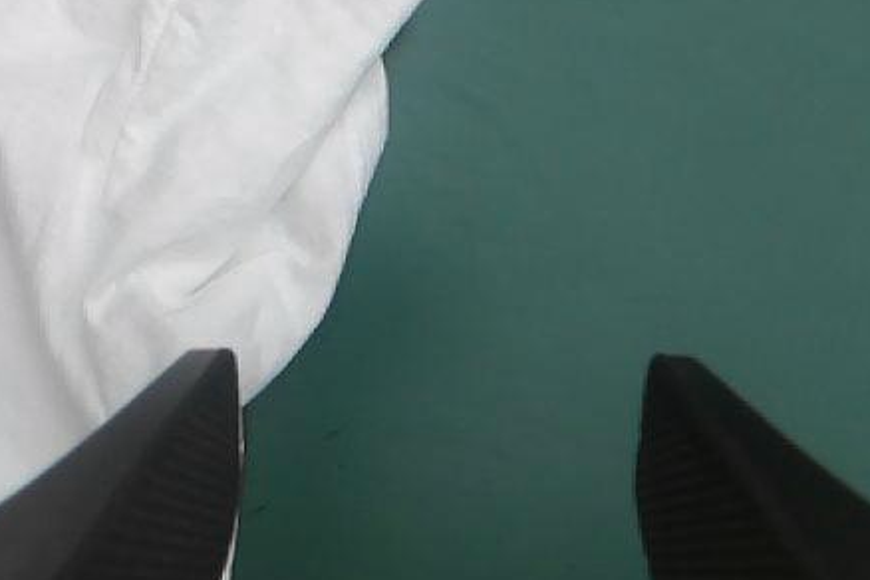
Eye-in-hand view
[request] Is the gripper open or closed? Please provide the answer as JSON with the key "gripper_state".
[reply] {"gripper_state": "open"}
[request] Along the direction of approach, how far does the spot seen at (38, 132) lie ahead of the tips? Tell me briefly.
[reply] Something like 6.9 in.
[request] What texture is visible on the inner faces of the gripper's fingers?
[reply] Parallel ridges
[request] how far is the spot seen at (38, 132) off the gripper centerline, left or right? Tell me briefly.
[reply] Just about 4.7 in left.
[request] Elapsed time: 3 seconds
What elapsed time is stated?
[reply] 3 seconds
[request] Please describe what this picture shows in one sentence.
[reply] Two dark gripper fingers are held apart above a green surface, with a crumpled piece of white fabric on the left.
